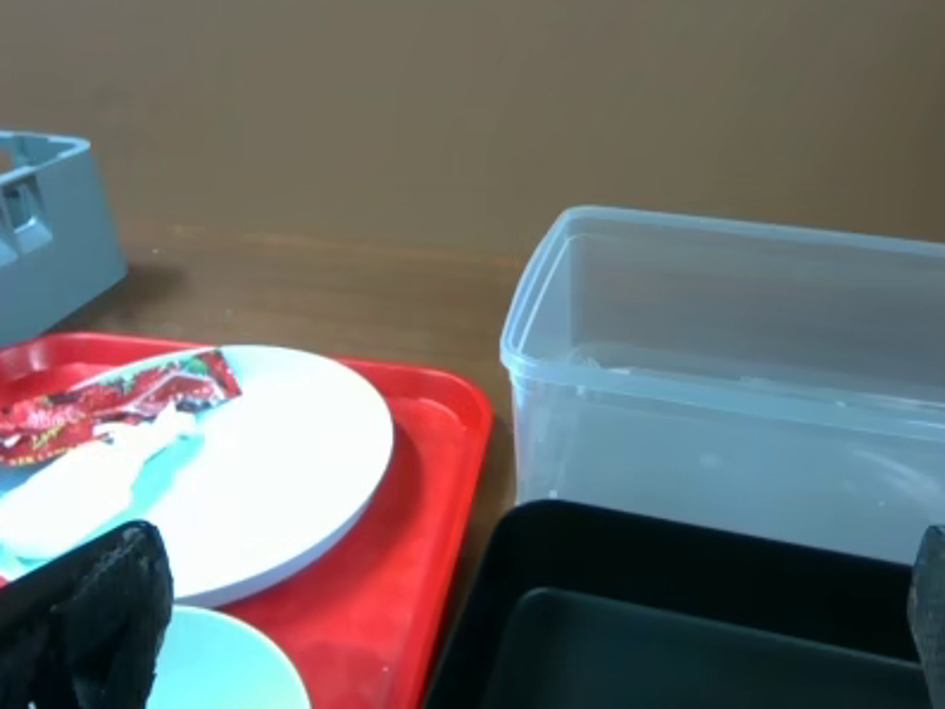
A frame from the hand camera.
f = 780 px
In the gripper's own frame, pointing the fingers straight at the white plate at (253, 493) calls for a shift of 13.7 cm left and 17.3 cm down.
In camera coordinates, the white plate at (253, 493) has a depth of 36.5 cm.
